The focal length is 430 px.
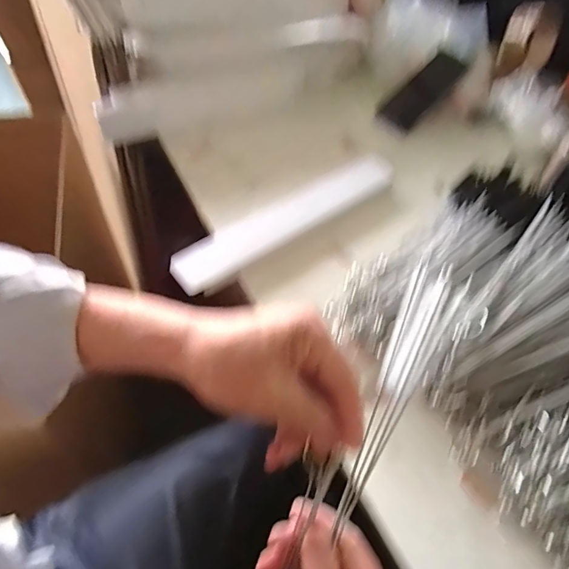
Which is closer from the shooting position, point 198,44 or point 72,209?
point 198,44

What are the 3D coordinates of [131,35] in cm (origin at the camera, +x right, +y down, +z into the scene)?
(-22.4, -36.7, 65.4)

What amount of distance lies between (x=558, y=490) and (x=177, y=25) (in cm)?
76.4

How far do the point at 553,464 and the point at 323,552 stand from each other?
237 millimetres

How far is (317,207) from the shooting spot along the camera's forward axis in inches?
22.38

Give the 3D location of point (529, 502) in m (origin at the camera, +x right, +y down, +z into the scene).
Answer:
(0.216, 0.192, 0.364)

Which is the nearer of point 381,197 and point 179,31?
point 381,197

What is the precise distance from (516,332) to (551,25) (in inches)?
25.02

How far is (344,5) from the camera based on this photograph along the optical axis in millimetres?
730

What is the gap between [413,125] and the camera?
0.688 m

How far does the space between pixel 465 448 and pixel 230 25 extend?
26.15 inches

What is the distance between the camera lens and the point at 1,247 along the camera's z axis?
0.288 metres

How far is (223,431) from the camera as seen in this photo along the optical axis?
22.18 inches

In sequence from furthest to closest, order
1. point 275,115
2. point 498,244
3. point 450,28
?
point 450,28
point 275,115
point 498,244

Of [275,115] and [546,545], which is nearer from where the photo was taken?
[546,545]

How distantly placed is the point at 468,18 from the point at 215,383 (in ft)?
2.535

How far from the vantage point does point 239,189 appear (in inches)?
24.47

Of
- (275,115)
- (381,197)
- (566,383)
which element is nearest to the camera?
(566,383)

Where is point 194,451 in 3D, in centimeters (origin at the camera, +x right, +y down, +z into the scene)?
(-11.5, 21.3, 54.1)

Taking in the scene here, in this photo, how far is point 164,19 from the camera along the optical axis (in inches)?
26.22

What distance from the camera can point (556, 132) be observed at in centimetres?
64.5

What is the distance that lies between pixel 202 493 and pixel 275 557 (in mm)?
224

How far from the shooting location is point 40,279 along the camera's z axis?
272 millimetres
